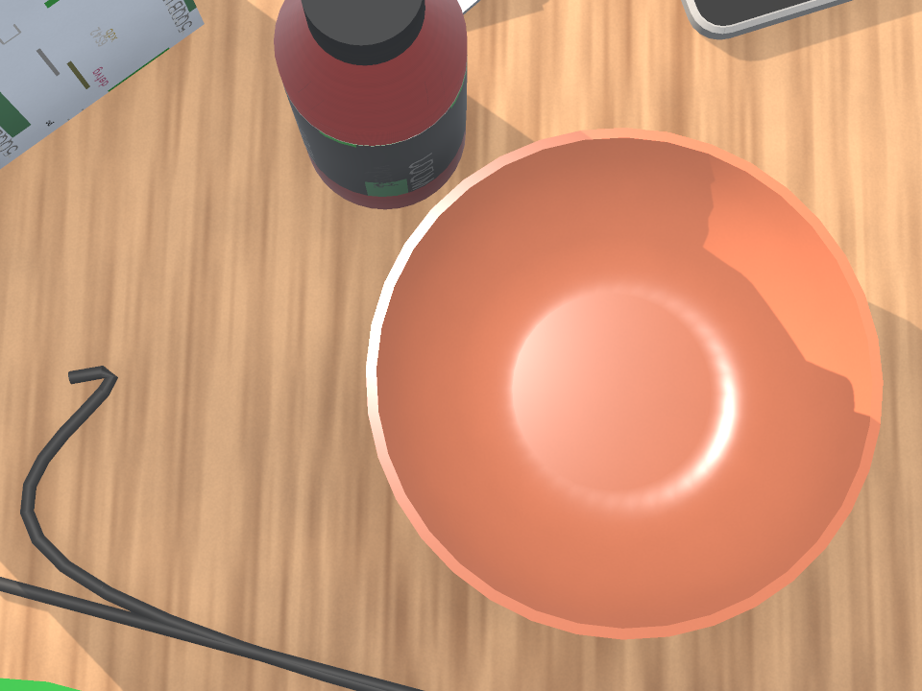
Question: please estimate depth for the bowl at (624, 383)
(a) 87.7cm
(b) 41.4cm
Answer: b

Question: What's the range from the camera to the point at (335, 126)?
(a) 20.3cm
(b) 61.3cm
(c) 35.3cm
Answer: c

Question: How far does the point at (282, 107) lie from the point of view of this shot?
(a) 43.3cm
(b) 24.9cm
Answer: a

Question: From where this photo was taken, how far away is the point at (322, 685)?
(a) 40.3cm
(b) 170.0cm
(c) 82.8cm
(d) 349.1cm
Answer: a

